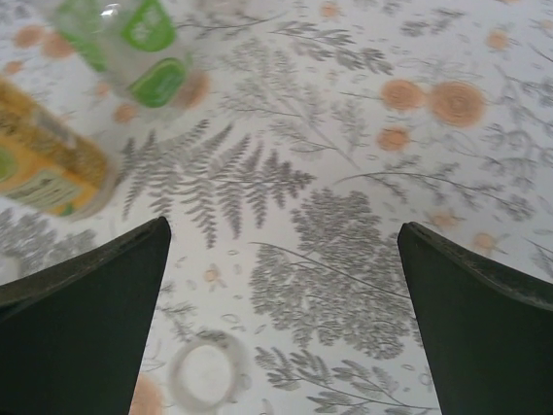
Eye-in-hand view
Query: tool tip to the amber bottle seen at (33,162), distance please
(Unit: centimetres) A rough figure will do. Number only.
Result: 17
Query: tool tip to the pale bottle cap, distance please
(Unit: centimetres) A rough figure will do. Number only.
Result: 15
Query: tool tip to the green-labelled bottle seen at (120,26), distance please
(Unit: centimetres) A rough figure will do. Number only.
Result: 17
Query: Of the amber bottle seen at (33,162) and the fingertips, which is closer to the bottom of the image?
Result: the fingertips
